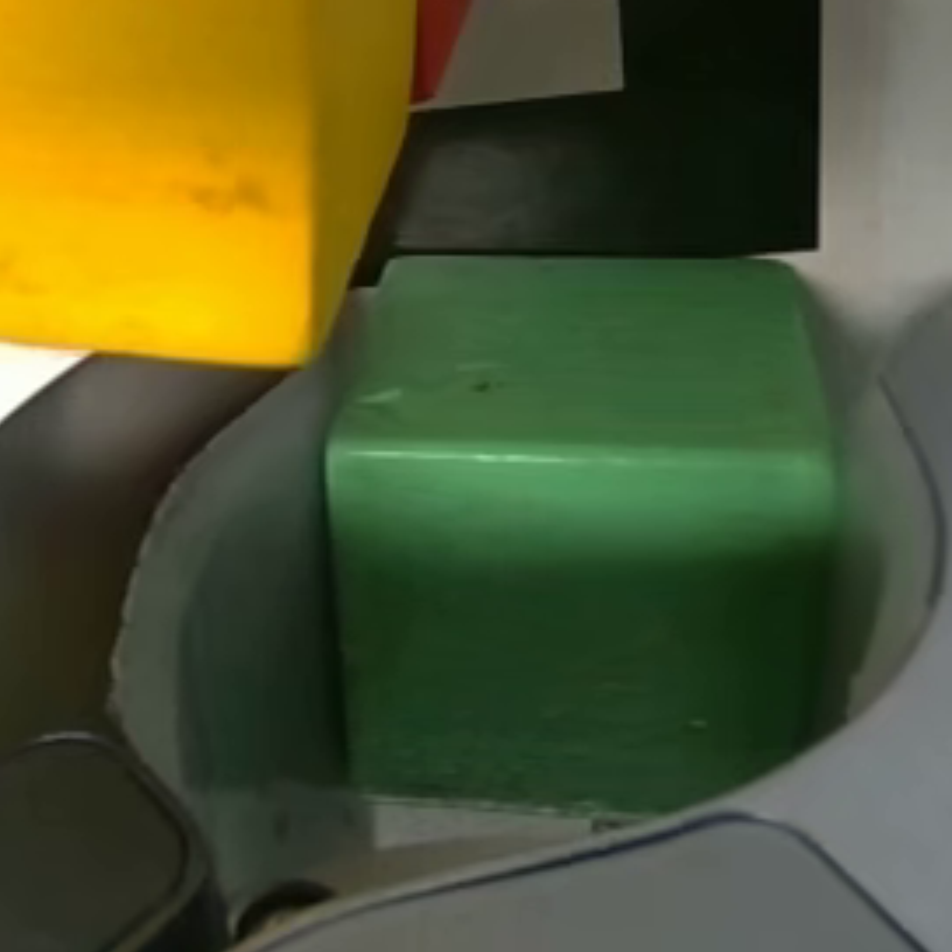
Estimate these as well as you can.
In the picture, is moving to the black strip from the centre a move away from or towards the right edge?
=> towards
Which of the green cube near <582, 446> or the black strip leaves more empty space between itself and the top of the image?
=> the green cube
